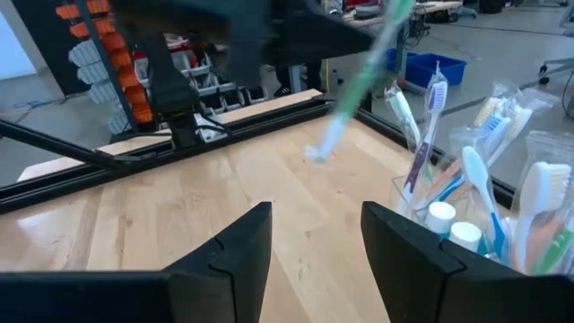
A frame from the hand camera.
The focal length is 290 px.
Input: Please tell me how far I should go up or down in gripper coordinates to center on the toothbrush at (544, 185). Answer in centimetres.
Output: down by 2.4 centimetres
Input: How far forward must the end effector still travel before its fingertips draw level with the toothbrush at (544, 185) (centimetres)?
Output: 7.6 centimetres
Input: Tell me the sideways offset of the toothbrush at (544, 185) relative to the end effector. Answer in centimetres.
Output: right by 15.8 centimetres
